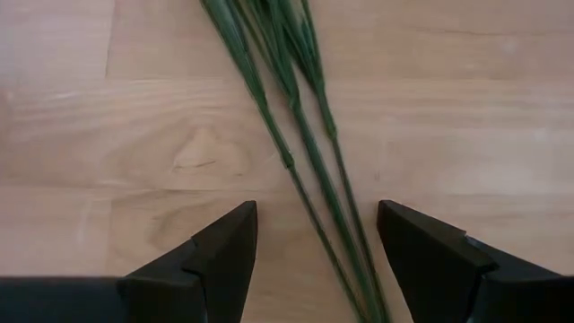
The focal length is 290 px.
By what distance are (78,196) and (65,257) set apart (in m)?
0.024

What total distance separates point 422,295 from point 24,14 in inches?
7.58

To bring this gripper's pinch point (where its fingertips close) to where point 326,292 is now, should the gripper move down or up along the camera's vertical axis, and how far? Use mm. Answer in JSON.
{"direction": "down", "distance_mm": 29}

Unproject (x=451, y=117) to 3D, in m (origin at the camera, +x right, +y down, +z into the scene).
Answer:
(0.064, -0.018, 0.115)

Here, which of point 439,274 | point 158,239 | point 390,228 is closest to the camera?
point 439,274

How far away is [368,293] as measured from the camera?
0.106 meters

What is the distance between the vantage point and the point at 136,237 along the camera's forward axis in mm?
114

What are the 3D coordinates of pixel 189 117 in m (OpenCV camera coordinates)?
(-0.041, -0.020, 0.120)

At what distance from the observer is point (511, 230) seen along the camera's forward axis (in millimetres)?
108

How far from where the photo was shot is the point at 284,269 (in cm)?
11.0

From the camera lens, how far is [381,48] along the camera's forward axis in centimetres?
12.0

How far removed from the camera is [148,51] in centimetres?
12.5

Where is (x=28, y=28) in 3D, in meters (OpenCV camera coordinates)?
(-0.117, -0.061, 0.129)

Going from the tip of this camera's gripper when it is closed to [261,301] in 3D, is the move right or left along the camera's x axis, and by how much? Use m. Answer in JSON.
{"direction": "left", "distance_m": 0.021}

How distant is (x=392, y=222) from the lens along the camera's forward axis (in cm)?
9.2

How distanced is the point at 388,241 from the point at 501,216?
0.050 meters

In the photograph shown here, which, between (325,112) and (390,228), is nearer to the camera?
(390,228)

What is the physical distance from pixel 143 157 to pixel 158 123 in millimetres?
15

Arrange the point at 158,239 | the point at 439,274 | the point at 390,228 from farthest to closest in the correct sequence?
the point at 158,239 > the point at 390,228 > the point at 439,274

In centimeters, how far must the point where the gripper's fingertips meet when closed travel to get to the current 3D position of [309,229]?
0.6

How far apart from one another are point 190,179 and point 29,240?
70mm

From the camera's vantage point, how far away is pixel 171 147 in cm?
11.8

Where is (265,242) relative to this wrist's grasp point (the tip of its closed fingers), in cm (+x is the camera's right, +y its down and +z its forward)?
(-2.0, 1.1, 0.2)

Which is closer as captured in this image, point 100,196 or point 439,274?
point 439,274

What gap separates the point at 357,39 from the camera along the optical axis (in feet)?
0.396

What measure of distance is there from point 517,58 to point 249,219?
0.404ft
